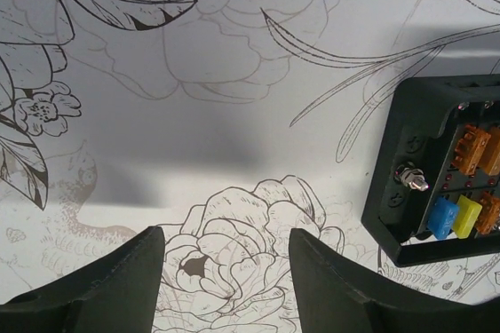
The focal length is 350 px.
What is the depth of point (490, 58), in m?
0.16
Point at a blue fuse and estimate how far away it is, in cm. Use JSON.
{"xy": [445, 210], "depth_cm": 15.7}
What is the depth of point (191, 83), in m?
0.14
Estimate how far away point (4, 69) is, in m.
0.12
